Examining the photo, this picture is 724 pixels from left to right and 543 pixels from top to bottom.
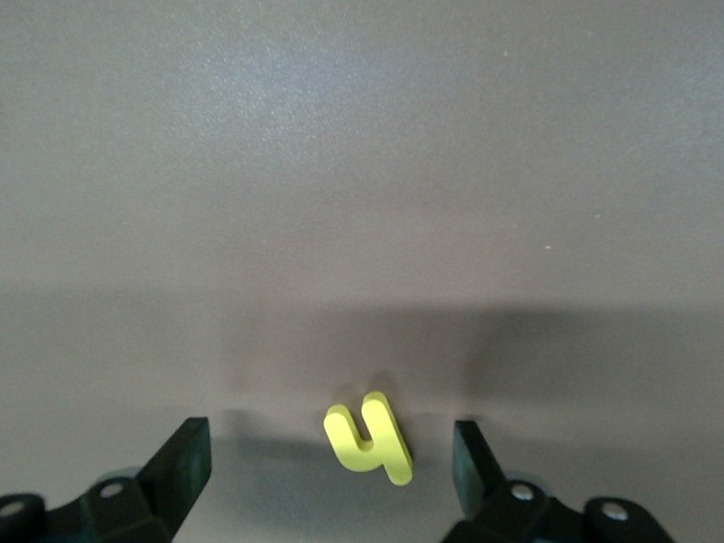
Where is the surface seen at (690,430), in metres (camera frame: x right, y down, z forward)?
(0.113, 0.055, 0.151)

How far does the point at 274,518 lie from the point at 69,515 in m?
0.083

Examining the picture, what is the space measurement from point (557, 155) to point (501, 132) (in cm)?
2.0

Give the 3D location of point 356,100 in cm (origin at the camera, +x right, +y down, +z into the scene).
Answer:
(-0.3, -5.8, 14.6)

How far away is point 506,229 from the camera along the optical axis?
147 mm

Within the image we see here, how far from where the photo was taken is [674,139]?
13.9 cm

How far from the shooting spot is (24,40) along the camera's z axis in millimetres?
153

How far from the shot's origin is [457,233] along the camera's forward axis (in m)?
0.149

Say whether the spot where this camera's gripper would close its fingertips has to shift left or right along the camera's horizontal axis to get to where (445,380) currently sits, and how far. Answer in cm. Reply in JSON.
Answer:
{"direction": "right", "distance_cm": 3.9}

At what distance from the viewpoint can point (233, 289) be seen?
15.8 centimetres

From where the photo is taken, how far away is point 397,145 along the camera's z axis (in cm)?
14.7

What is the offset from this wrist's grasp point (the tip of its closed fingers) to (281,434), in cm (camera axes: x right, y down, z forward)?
(-2.1, 0.1, 0.1)

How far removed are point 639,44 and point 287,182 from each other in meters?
0.121

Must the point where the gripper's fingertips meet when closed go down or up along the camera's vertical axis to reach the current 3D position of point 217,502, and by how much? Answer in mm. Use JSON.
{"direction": "down", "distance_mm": 31}

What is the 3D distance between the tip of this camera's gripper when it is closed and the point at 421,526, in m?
0.049

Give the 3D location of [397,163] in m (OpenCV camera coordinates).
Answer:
(0.011, -0.037, 0.148)

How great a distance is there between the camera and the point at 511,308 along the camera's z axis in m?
0.151

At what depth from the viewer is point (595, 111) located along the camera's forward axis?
140 millimetres

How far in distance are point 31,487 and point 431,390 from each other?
0.549ft

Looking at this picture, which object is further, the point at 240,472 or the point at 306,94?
the point at 240,472

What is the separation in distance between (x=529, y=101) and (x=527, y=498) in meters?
0.117

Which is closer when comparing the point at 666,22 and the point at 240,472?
the point at 666,22

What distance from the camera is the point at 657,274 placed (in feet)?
0.476

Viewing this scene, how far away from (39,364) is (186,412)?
6.2cm
